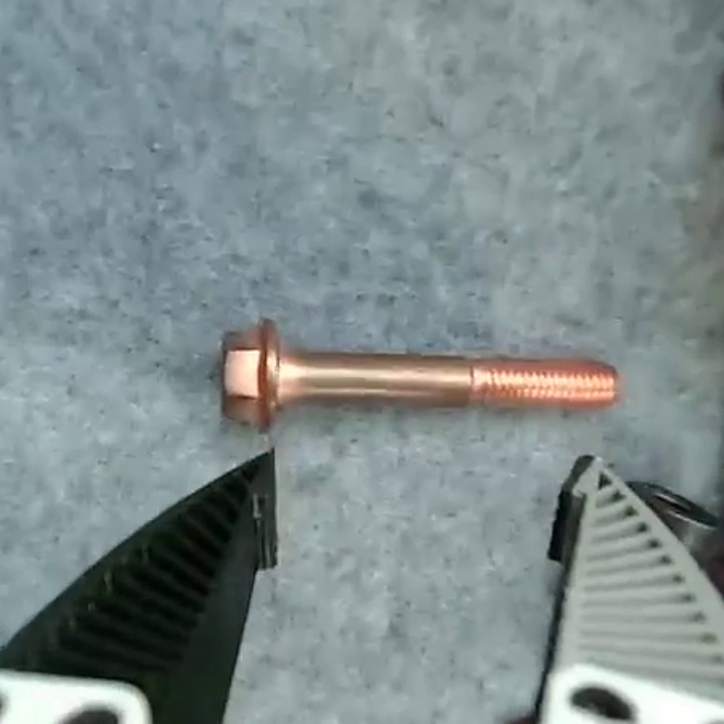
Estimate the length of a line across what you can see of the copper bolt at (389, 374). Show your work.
Real size ≈ 7.3 cm
Endpoints: (223, 374), (615, 374)
Size in pixels = 615 - 223 = 392 px
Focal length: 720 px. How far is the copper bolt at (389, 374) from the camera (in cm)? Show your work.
Distance from the camera = focal length * real size / size in pixels = 720 * 7.3 / 392 = 13.4 cm
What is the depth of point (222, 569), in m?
0.10
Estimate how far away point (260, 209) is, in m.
0.13
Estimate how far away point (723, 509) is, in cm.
15.2
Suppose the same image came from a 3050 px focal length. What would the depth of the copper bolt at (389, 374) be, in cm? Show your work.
Distance from the camera = focal length * real size / size in pixels = 3050 * 7.3 / 392 = 56.8 cm
